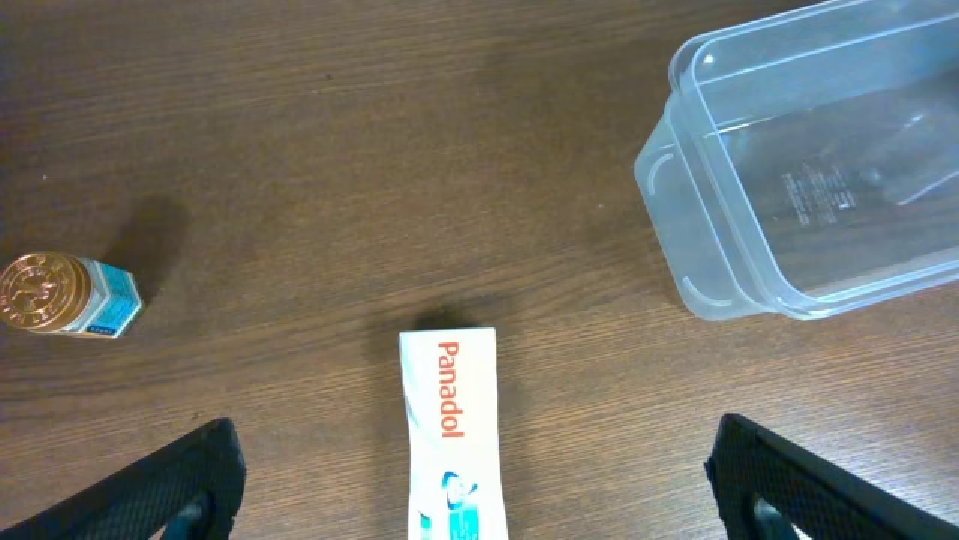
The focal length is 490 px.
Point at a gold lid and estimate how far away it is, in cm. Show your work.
Location: (45, 282)
Opposite edges: (45, 252), (45, 332)
Span in pixels = 332 − 252 = 80 px
True span ≈ 3.8 cm
Distance = focal length × true span / span in pixels = 490 × 3.8 / 80 = 23.3 cm
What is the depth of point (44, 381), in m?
0.270
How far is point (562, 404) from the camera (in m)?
0.273
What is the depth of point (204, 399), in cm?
27.0
